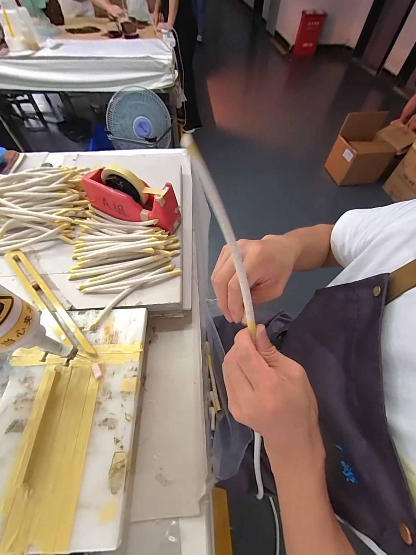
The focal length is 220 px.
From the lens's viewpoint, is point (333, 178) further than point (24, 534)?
Yes

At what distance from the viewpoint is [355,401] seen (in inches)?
9.44

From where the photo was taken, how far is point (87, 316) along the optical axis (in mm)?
402

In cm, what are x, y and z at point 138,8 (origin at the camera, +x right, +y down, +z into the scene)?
(-53.2, -206.7, 172.1)

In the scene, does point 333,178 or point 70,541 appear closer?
point 70,541

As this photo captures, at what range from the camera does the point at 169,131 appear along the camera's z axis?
4.933 ft

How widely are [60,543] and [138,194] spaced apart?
0.527 metres

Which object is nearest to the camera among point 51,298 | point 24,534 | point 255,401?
point 255,401

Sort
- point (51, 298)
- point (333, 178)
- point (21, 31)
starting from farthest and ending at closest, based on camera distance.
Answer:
point (333, 178), point (21, 31), point (51, 298)

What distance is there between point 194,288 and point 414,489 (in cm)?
40.8

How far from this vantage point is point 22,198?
1.613 ft

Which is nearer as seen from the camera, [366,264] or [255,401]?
[255,401]

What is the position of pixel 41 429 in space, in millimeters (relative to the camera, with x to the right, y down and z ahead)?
(-229, 210, 309)

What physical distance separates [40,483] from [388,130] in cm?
243.7

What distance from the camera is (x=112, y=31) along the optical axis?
147.8 cm

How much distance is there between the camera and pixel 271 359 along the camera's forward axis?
235 mm

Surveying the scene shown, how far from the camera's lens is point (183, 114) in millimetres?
2015

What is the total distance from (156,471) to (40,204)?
565 millimetres

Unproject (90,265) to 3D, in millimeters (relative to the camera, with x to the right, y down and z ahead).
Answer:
(-234, -24, 447)

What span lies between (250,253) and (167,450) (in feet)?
1.090

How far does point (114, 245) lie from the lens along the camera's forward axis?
1.479 ft

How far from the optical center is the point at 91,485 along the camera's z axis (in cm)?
28.4

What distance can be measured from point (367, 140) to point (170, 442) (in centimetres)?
230.2
